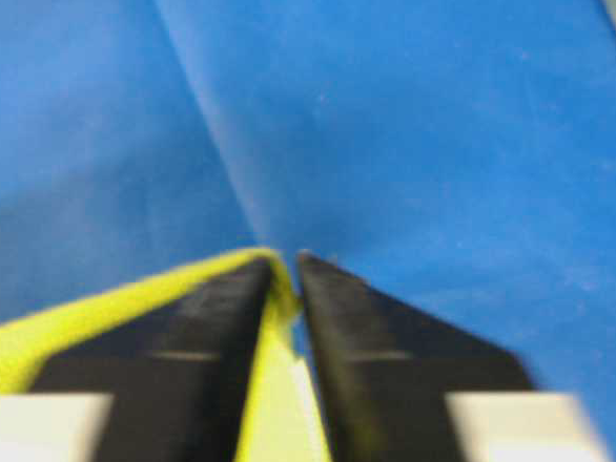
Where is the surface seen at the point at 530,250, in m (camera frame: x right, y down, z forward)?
(0.087, 0.008, 0.269)

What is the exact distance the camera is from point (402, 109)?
0.28m

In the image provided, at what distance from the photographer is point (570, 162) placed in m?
0.28

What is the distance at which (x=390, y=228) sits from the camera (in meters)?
0.27

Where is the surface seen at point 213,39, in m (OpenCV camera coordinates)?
(-0.039, -0.080, 0.284)

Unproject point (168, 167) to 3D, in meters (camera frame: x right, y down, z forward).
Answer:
(-0.055, -0.025, 0.270)

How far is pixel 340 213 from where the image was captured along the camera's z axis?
0.27 meters

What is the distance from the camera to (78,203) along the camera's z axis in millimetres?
263

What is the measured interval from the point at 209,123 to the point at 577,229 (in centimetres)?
15.3

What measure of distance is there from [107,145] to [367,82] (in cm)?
10.8

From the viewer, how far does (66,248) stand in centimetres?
25.8

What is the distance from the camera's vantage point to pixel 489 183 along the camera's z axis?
0.901ft

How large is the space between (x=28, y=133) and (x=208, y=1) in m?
0.09

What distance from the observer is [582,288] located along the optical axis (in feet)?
0.88

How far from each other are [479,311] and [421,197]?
5.0cm

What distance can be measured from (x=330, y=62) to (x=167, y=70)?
0.220 ft

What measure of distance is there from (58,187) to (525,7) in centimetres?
20.9

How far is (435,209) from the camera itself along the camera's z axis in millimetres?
271
